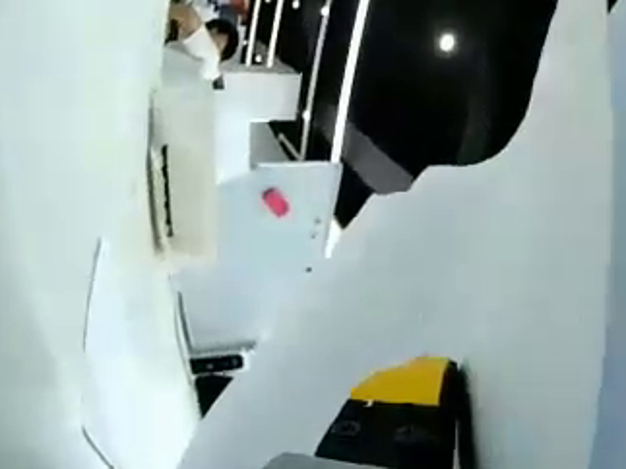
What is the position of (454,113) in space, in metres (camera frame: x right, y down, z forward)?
(1.098, -0.959, 2.983)

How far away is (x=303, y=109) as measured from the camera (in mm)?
5758

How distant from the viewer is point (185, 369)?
1143 mm

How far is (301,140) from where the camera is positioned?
594.9cm

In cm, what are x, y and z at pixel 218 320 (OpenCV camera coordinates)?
(-41.5, 35.9, 166.6)

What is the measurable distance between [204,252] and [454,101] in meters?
2.64

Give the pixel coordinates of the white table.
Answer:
(0, 190)

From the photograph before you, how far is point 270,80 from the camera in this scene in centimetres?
574.3

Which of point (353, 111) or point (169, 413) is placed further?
point (353, 111)

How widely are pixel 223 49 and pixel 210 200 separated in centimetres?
131.0

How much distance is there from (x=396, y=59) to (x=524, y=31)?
5.071ft

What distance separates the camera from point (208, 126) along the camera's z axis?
81.6 cm

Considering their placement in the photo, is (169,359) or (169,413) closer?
(169,413)

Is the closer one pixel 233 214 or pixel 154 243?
pixel 154 243

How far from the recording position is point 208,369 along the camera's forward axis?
5.040 feet

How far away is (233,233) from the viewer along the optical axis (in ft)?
4.69

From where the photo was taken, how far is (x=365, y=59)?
161.66 inches

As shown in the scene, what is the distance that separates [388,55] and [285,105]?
258.6 centimetres
